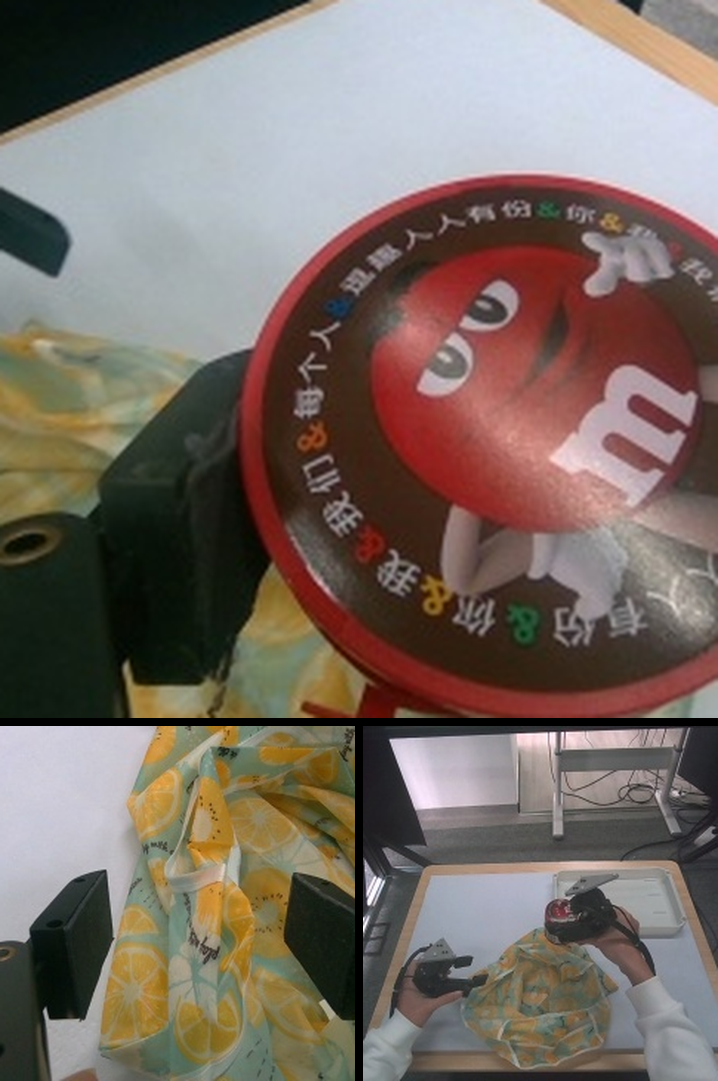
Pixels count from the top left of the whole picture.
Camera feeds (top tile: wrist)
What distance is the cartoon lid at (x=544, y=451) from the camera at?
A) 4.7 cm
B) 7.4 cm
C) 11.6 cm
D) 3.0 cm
B
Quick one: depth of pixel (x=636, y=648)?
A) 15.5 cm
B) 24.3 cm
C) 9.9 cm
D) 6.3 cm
D
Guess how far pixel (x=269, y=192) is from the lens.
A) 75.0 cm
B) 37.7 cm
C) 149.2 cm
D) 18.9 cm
B
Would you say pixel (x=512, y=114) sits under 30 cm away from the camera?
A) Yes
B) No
B
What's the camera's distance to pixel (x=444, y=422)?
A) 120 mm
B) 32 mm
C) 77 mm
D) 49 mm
C
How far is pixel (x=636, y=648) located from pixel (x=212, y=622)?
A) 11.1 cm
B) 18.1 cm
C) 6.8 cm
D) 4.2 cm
D
